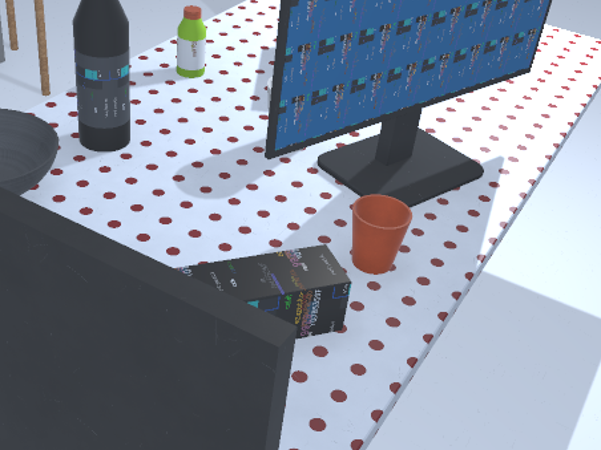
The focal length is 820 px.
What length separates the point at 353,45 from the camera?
3.386ft

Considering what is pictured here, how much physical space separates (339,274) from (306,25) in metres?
0.294

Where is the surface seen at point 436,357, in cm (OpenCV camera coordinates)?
(31.8, 31.1, 191.6)

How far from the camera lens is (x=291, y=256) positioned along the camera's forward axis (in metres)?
0.925

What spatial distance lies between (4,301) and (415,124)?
2.642ft

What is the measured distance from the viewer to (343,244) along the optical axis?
1080 millimetres

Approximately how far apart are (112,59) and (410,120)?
0.437 m

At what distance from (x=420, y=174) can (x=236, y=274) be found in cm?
44.1

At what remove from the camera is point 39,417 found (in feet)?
1.961

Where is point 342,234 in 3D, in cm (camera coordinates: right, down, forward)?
(5.6, 1.3, 109.9)

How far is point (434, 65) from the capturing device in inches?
45.95

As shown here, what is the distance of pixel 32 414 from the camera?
1.972ft

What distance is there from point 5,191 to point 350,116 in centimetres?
65.1

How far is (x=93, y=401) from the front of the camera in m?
0.549

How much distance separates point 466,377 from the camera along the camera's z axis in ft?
6.146

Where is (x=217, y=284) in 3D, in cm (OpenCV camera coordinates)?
(-8.9, 6.4, 87.0)

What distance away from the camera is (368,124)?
1139mm
